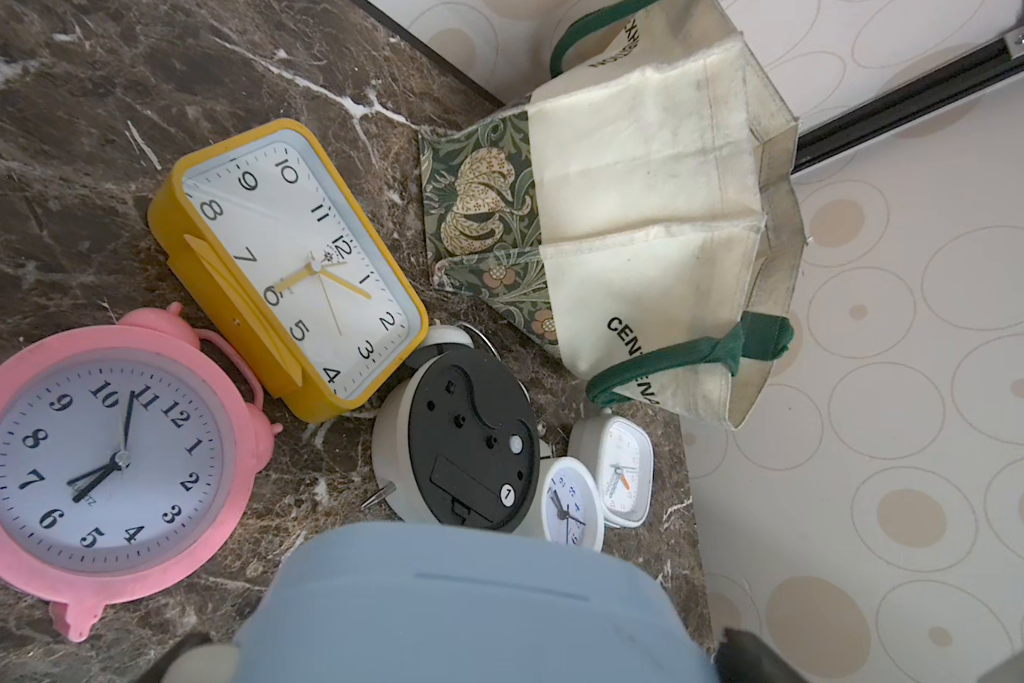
<question>which is tinier in reality, the canvas bag at pixel (614, 217) or the pink clock?</question>
<answer>the pink clock</answer>
<question>Judging by depth from the camera, is the canvas bag at pixel (614, 217) closer or farther than the pink clock?</question>
<answer>farther</answer>
<question>The canvas bag at pixel (614, 217) stays where it is. Does the pink clock need to move up or down in the image to get there?</question>
<answer>up</answer>
<question>Identify the direction, left or right, in which the pink clock must move to be horizontally centred in the picture.</question>
<answer>right</answer>
<question>From the camera's view, compared with the pink clock, is the canvas bag at pixel (614, 217) right or left?</question>
<answer>right</answer>
